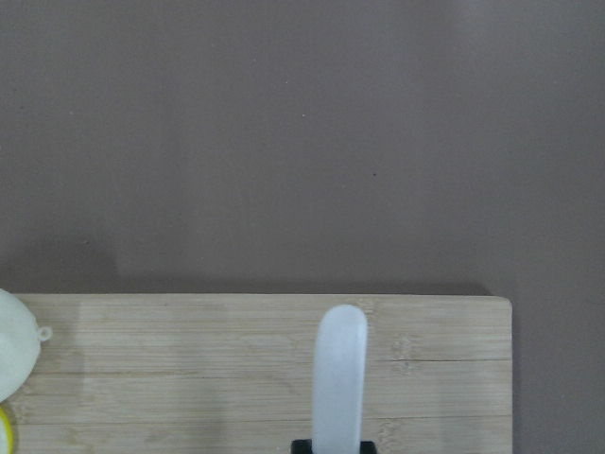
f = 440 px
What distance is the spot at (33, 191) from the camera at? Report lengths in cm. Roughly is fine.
24 centimeters.
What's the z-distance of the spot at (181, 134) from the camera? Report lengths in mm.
248 millimeters.
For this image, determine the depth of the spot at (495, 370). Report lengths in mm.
243 millimeters.
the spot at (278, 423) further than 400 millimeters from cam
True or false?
False.
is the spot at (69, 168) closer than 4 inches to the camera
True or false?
False.
